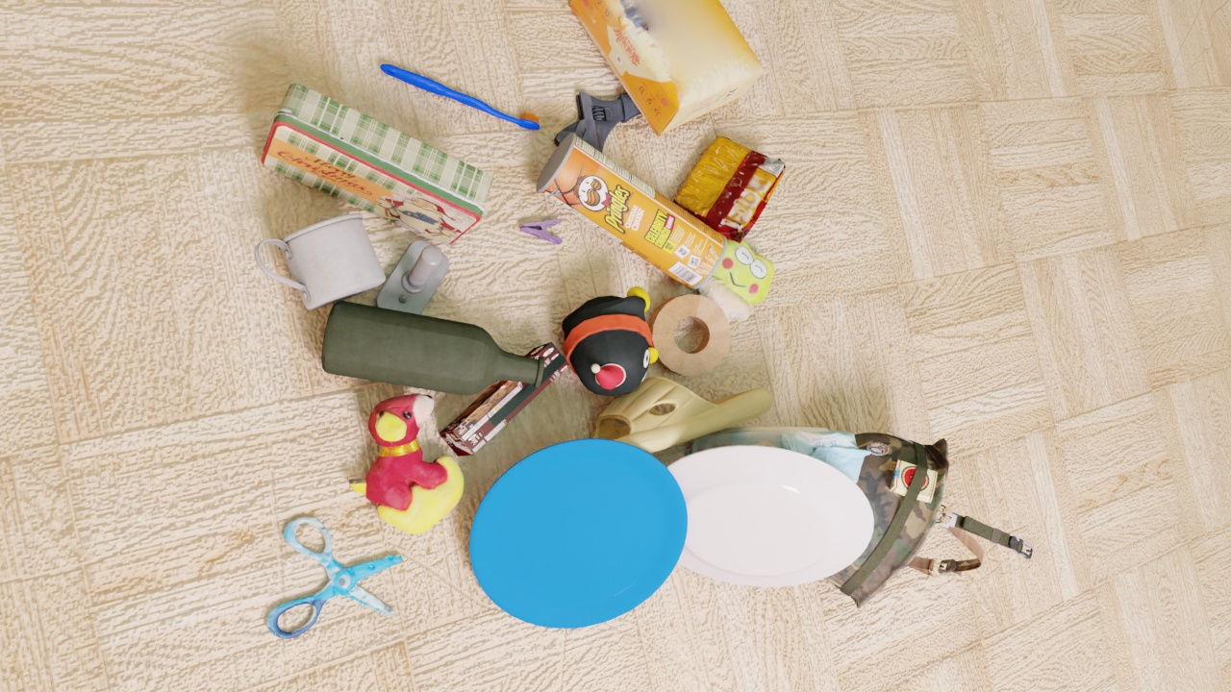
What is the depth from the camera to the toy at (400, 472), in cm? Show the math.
Edge pixels: (410, 393), (410, 534)
True size parallel to the image plane ≈ 13.7 cm
Apparent size = 534 − 393 = 141 px
Focal length ≈ 880 px
Distance from the camera = focal length × true size ÷ apparent size = 880 × 13.7 ÷ 141 = 85.5 cm
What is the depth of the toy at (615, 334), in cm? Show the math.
Edge pixels: (609, 296), (609, 396)
True size parallel to the image plane ≈ 10.7 cm
Apparent size = 396 − 296 = 100 px
Distance from the camera = focal length × true size ÷ apparent size = 880 × 10.7 ÷ 100 = 94.2 cm
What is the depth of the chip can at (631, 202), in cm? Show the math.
Edge pixels: (549, 157), (717, 266)
True size parallel to the image plane ≈ 22.6 cm
Apparent size = √((717 − 549)² + (266 − 157)²) = 200 px
Distance from the camera = focal length × true size ÷ apparent size = 880 × 22.6 ÷ 200 = 99.4 cm
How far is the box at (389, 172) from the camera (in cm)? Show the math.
Edge pixels: (273, 120), (483, 213)
True size parallel to the image plane ≈ 22.2 cm
Apparent size = √((483 − 273)² + (213 − 120)²) = 230 px
Distance from the camera = focal length × true size ÷ apparent size = 880 × 22.2 ÷ 230 = 84.9 cm
